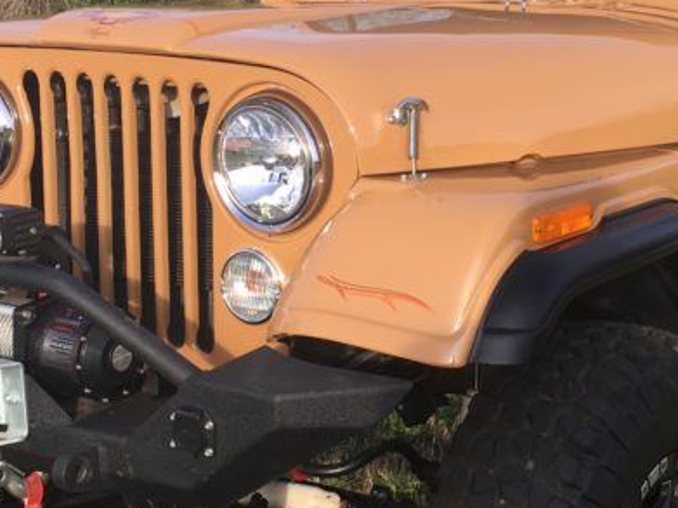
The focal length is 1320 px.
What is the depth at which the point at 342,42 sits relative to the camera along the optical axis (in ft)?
7.68

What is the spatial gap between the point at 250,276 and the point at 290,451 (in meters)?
0.40

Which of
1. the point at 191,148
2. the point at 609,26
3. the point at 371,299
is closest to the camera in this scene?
the point at 371,299

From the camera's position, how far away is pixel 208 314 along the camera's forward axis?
2379mm

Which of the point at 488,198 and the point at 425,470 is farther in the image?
the point at 425,470

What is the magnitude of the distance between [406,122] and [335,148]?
0.41 ft

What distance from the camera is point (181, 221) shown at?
2401 millimetres

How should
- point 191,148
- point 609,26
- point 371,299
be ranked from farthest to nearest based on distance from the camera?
point 609,26 > point 191,148 > point 371,299

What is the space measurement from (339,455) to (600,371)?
45.2 inches

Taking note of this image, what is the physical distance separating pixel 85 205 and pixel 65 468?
1.93 ft

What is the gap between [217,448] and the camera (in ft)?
6.55

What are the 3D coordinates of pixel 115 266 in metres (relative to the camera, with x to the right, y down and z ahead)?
(-0.41, 0.02, 2.51)

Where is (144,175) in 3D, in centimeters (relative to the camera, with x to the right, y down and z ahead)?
(-35, -14, 245)

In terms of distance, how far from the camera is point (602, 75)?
8.21ft

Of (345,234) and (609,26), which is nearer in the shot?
(345,234)

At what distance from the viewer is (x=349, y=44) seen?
234cm

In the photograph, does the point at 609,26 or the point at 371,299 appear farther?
the point at 609,26

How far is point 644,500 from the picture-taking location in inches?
93.6

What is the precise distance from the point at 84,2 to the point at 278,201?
69.7 ft

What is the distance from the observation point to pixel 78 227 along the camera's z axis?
2541 millimetres

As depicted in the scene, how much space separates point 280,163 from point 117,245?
0.44 m

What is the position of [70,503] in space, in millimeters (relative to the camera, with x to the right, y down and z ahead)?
(-546, 510, 2746)

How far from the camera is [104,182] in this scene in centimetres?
248
